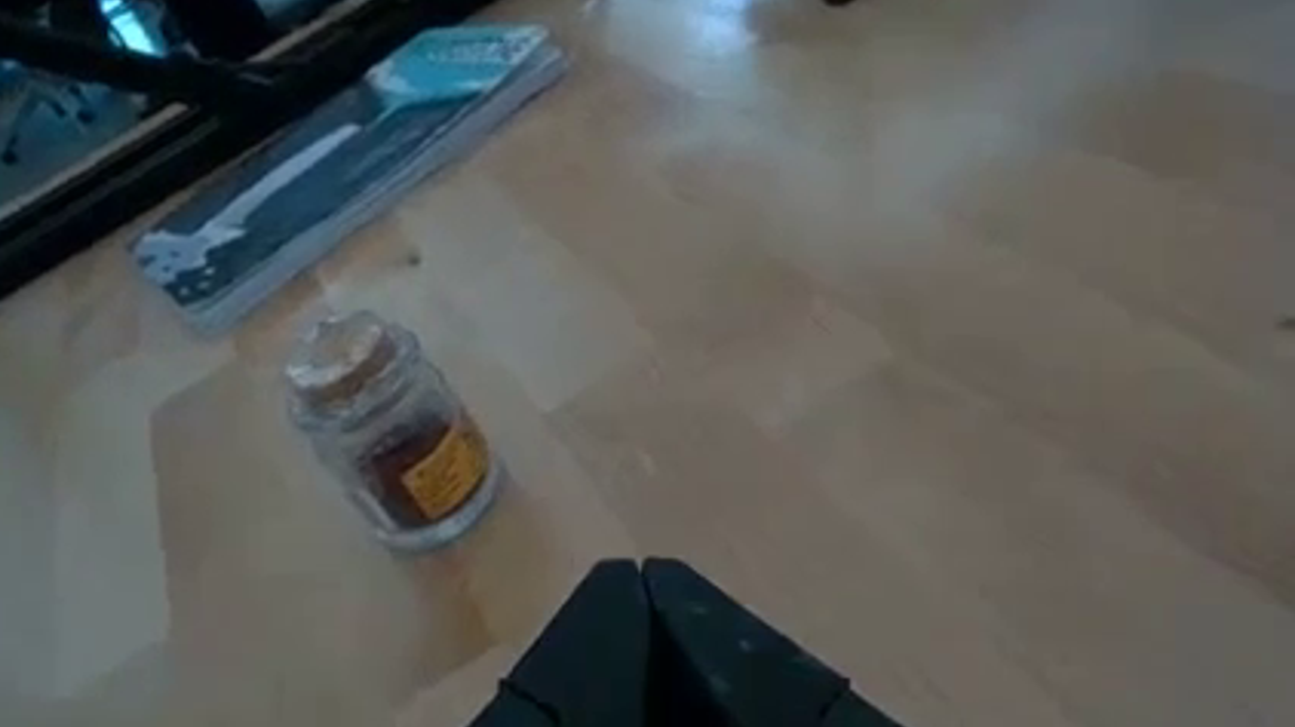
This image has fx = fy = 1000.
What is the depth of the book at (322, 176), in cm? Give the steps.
True span: about 21.8 cm
Edges: (168, 291), (528, 24)
Span in pixels = sqrt((528 - 168)^2 + (291 - 24)^2) = 448 px
Distance = focal length * true span / span in pixels = 1000 * 21.8 / 448 = 48.7 cm
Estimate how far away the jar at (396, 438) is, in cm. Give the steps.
True span: about 6.8 cm
Edges: (314, 325), (462, 528)
Span in pixels = sqrt((462 - 314)^2 + (528 - 325)^2) = 251 px
Distance = focal length * true span / span in pixels = 1000 * 6.8 / 251 = 27.1 cm
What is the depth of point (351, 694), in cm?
25.2
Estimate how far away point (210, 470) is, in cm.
35.5
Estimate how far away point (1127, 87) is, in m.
0.299
